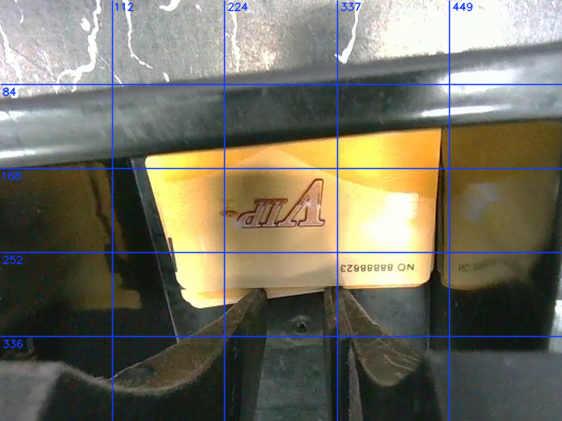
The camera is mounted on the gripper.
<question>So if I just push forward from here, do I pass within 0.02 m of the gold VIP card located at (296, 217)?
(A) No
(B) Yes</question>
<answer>(A)</answer>
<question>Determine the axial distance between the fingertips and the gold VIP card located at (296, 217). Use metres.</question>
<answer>0.009 m.</answer>
